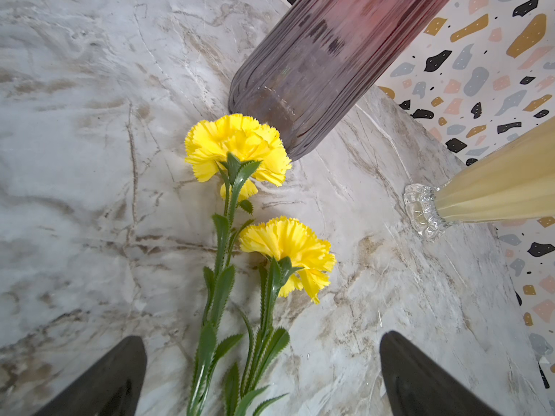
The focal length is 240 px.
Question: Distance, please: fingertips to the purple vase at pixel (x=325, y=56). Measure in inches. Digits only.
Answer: 6.8

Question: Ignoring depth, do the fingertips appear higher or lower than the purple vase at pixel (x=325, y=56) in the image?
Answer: lower

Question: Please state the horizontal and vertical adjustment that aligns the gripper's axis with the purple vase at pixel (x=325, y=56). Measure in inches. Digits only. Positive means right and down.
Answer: (1.7, -3.9)

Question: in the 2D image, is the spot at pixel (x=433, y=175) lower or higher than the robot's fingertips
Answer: higher

